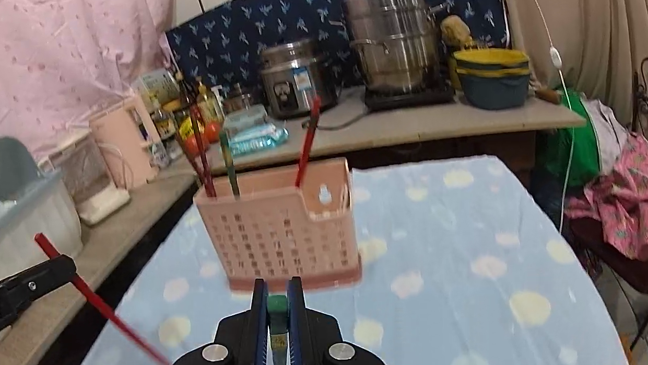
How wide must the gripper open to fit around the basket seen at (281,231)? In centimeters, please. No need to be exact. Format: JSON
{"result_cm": 18}

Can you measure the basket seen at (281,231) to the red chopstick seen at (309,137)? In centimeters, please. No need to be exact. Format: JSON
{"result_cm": 12}

